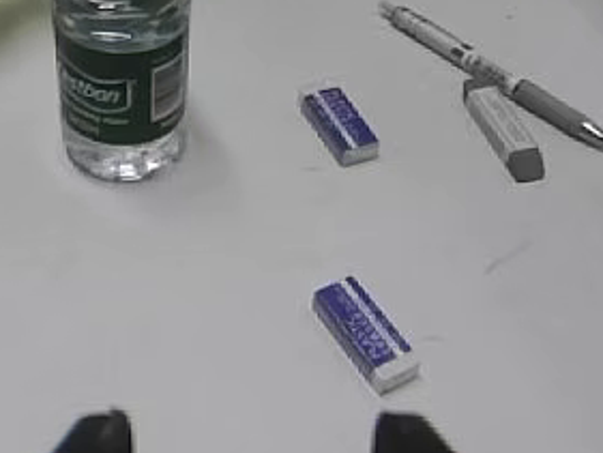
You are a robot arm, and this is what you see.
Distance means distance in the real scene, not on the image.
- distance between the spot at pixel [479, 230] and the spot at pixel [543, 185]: 4.7 centimetres
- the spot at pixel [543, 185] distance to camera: 51.3 centimetres
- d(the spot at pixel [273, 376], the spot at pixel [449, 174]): 14.8 centimetres
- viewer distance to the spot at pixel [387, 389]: 42.3 centimetres
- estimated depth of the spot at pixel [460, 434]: 41.4 centimetres
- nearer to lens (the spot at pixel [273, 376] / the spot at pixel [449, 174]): the spot at pixel [273, 376]
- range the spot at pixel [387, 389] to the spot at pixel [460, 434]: 3.2 centimetres
